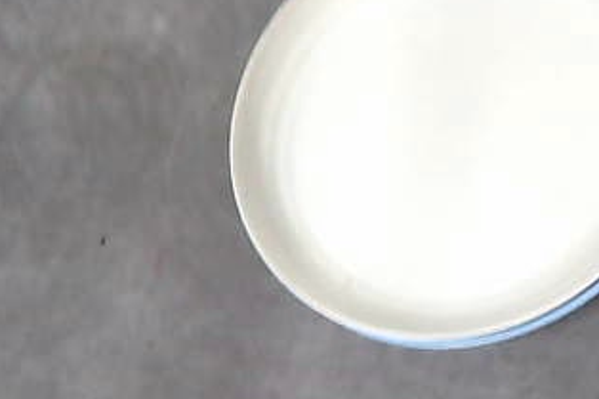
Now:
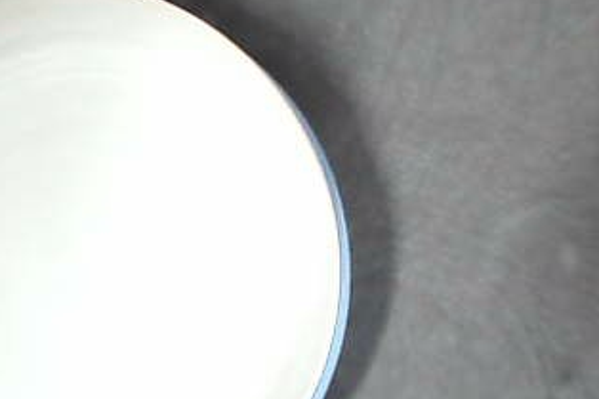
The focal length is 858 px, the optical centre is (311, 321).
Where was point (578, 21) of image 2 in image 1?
out of view
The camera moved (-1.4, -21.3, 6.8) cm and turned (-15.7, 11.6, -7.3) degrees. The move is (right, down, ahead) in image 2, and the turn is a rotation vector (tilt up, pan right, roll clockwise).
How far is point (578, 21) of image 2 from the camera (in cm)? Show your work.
Same point in image 1: out of view, so can't triangulate
Depth by eye ≈ 29.2 cm
